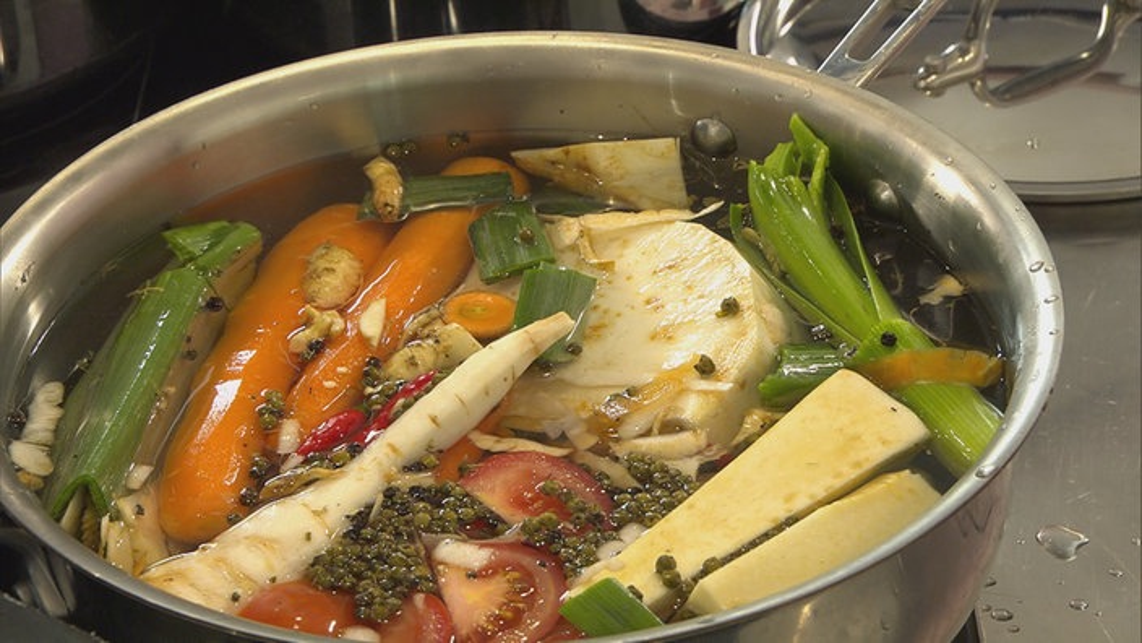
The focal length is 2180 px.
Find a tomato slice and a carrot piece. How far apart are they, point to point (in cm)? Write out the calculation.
Tomato slice: at (526, 483), depth ≈ 66.2 cm
Carrot piece: at (247, 380), depth ≈ 70.6 cm
Gap in the image plane ≈ 9.6 cm
Depth gap = 70.6 - 66.2 = 4.4 cm
Straight-line distance = sqrt(gap in the image plane^2 + depth gap^2) = sqrt(9.6^2 + 4.4^2) = 10.6 cm
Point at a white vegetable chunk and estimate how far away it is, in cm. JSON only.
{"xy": [352, 483], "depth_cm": 65.5}
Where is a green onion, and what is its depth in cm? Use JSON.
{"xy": [844, 288], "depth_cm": 72.4}
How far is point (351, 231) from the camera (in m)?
0.768
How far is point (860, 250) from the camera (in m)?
0.741
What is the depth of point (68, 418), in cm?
69.1
